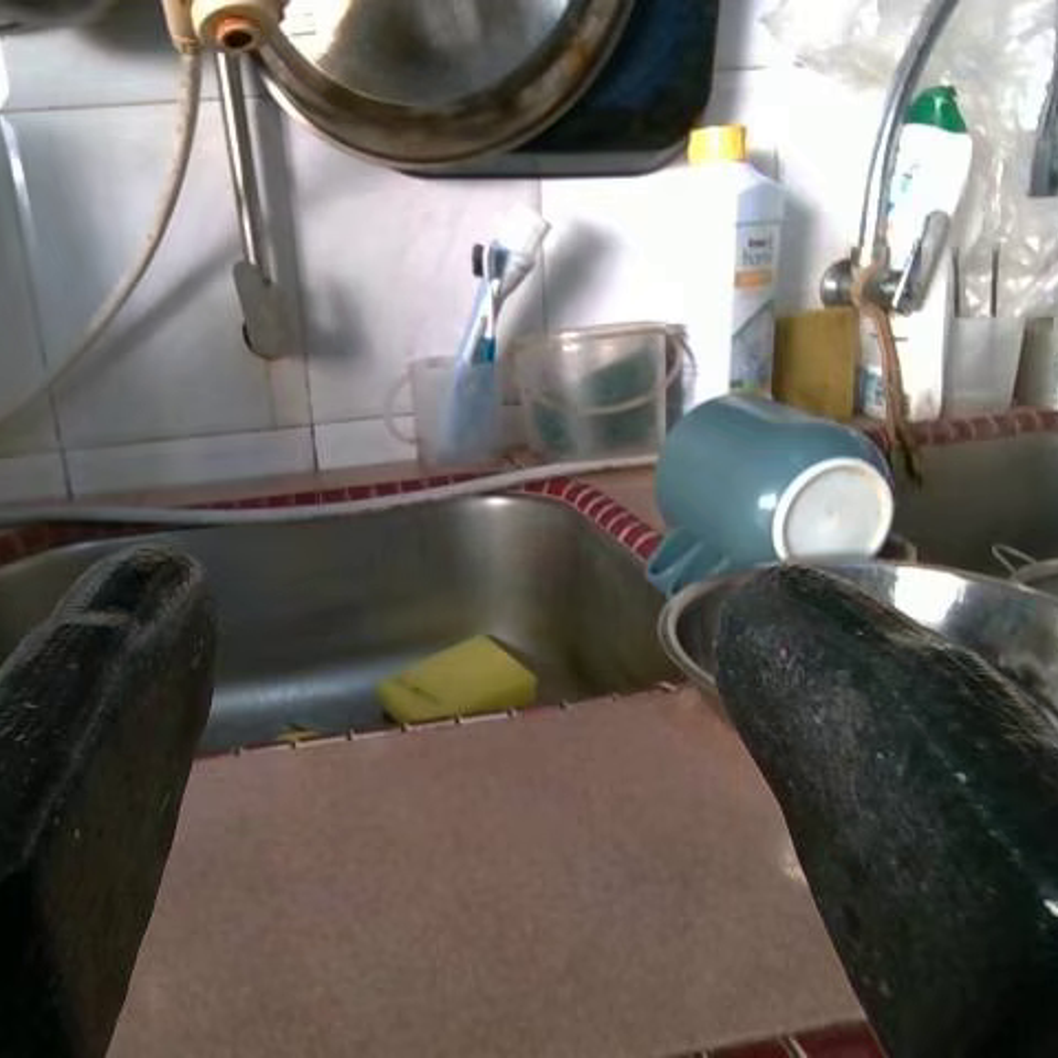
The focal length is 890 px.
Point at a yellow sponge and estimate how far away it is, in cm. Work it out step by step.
Pixel: (472, 677)
Endpoints: (377, 689), (526, 668)
Size in the image = √((526 − 377)² + (689 − 668)²) = 150 px
True size ≈ 10.4 cm
Distance from the camera = focal length × true size ÷ size in the image = 890 × 10.4 ÷ 150 = 61.7 cm
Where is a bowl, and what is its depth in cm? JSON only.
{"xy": [1045, 640], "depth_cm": 30.2}
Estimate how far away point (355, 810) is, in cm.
27.1
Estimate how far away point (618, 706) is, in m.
0.318
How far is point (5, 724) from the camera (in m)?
0.065
